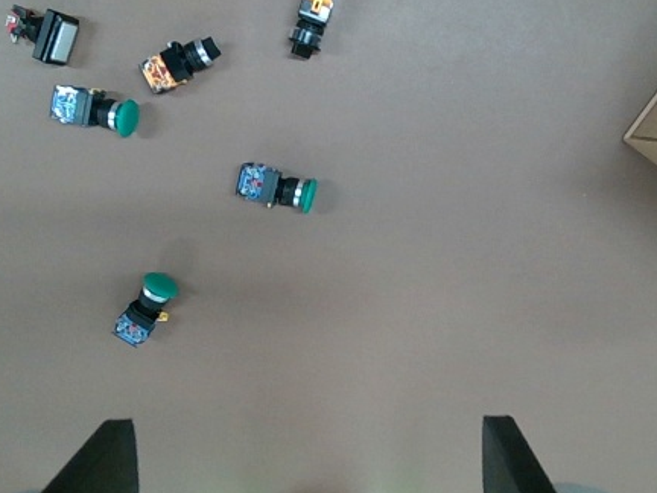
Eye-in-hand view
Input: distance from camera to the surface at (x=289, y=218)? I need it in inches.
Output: roughly 25.0 inches
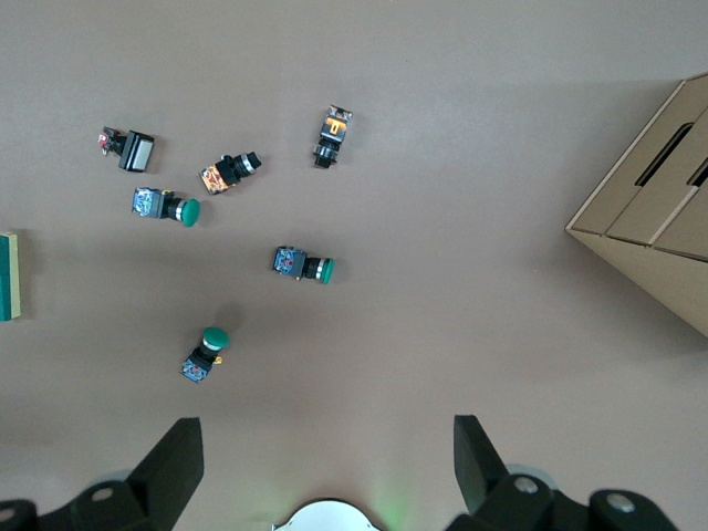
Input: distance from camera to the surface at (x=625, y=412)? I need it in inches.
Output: roughly 25.9 inches
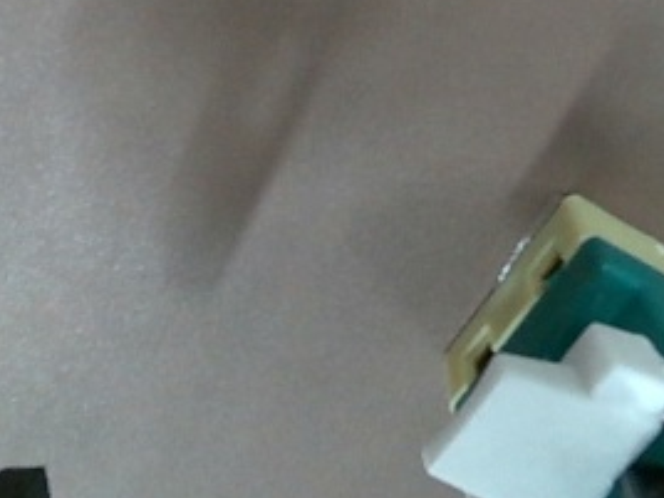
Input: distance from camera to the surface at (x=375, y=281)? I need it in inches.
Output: roughly 7.3 inches
